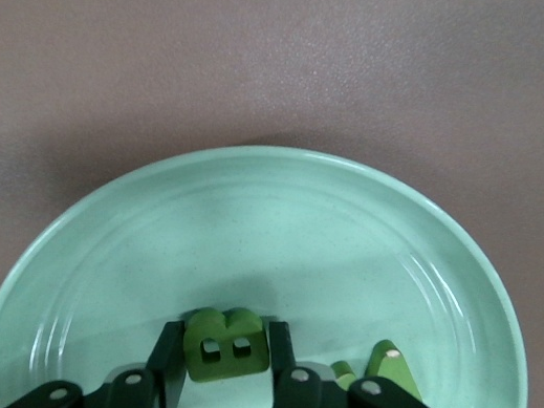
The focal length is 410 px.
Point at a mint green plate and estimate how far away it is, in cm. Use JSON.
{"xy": [307, 238], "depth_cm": 15.6}
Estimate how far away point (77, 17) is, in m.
0.144
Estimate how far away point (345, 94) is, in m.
0.151
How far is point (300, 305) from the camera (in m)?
0.162
